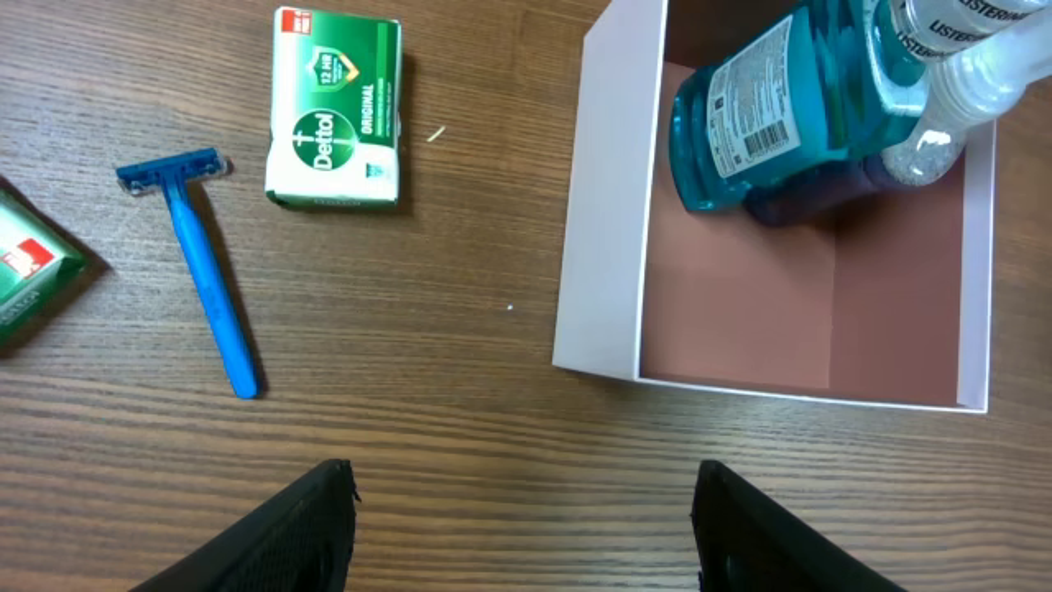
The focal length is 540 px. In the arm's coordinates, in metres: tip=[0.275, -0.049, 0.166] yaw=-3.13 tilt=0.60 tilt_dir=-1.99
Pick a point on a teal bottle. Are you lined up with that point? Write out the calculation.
Teal bottle: pixel (812, 99)
Where the gripper would land if it went straight down: (425, 392)
Error right in the picture: about 0.144 m
Error up in the picture: about 0.126 m
Picture right, in the arm's axes = (cos(yaw), sin(yaw)) = (cos(-3.13), sin(-3.13)) = (-1.000, -0.012)
Picture up, in the arm's axes = (-sin(yaw), cos(yaw)) = (0.012, -1.000)
Move = error right * picture right + error up * picture up = 0.144 * (-1.000, -0.012) + 0.126 * (0.012, -1.000) = (-0.142, -0.128) m
Target = tip + move = (0.275, -0.049) + (-0.142, -0.128) = (0.133, -0.177) m
Length of the move = sqrt((-0.142)^2 + (-0.128)^2) = 0.191 m
Lined up (within 0.02 m)? 0.191 >= 0.02, so no
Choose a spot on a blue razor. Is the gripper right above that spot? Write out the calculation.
Blue razor: pixel (166, 173)
Where the gripper would land if it went straight down: (425, 392)
Error right in the picture: about -0.116 m
Error up in the picture: about 0.097 m
Picture right, in the arm's axes = (cos(yaw), sin(yaw)) = (cos(-3.13), sin(-3.13)) = (-1.000, -0.012)
Picture up, in the arm's axes = (-sin(yaw), cos(yaw)) = (0.012, -1.000)
Move = error right * picture right + error up * picture up = -0.116 * (-1.000, -0.012) + 0.097 * (0.012, -1.000) = (0.117, -0.096) m
Target = tip + move = (0.275, -0.049) + (0.117, -0.096) = (0.392, -0.145) m
Length of the move = sqrt(0.117^2 + (-0.096)^2) = 0.151 m
Lined up (within 0.02 m)? 0.151 >= 0.02, so no
